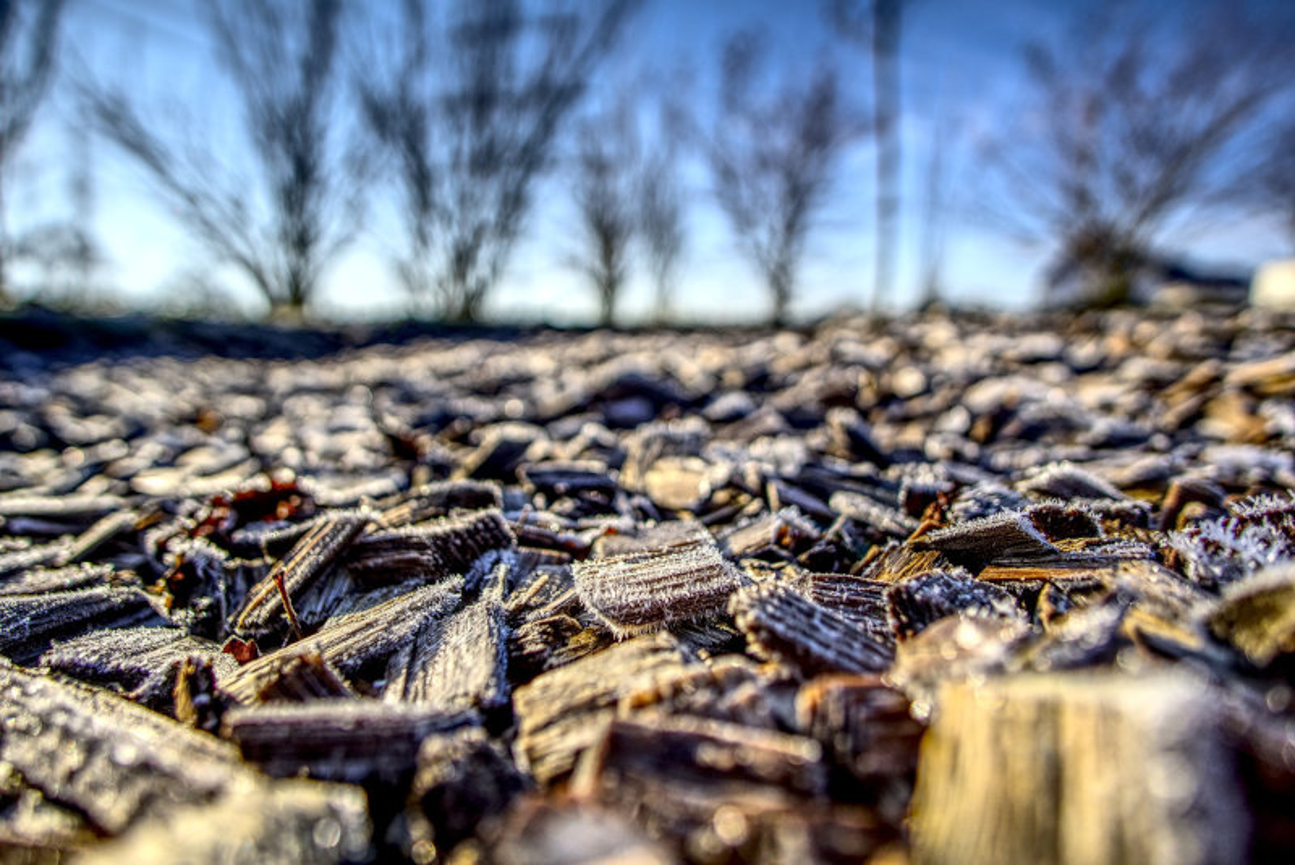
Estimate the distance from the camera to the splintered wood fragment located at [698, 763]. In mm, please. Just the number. 132
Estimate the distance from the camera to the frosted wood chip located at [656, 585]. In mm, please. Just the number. 199
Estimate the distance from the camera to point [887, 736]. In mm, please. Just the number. 137
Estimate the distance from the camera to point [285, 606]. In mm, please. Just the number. 214
